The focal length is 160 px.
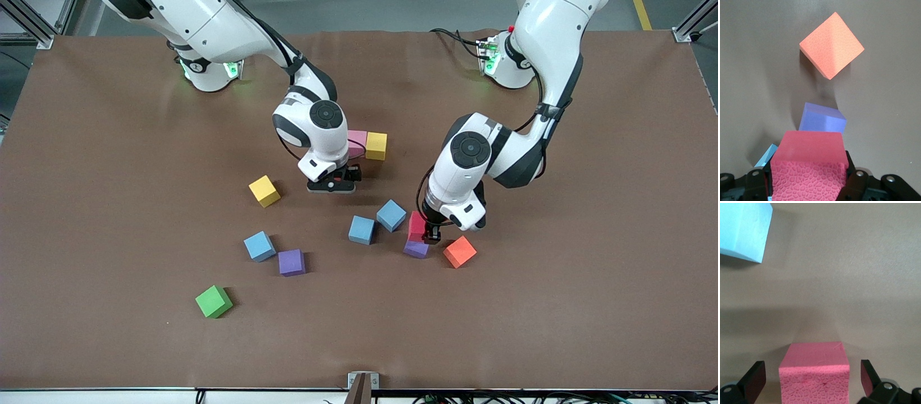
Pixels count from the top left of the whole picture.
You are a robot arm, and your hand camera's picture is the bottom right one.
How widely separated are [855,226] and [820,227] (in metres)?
0.04

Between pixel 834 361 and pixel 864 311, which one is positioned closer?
pixel 834 361

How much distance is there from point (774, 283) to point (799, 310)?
0.137 ft

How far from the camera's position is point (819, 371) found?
129 mm

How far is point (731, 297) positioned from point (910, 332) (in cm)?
21.2

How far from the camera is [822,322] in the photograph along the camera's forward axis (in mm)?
187

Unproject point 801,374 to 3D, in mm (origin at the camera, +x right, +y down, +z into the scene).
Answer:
(-16, 57, 129)

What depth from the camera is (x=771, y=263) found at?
7.18 inches

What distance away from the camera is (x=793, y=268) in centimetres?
18.3

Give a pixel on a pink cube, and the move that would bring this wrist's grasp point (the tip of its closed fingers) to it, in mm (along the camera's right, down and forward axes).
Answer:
(814, 375), offset (3, -3, -34)

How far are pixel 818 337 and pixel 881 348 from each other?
76mm

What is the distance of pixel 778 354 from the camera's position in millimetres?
191

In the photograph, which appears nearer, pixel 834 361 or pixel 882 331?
pixel 834 361

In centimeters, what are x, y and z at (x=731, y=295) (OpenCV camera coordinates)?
(-10.1, -0.9, 18.5)

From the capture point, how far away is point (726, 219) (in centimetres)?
12.0

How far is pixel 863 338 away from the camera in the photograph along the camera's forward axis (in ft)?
0.62

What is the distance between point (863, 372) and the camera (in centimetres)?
13.8
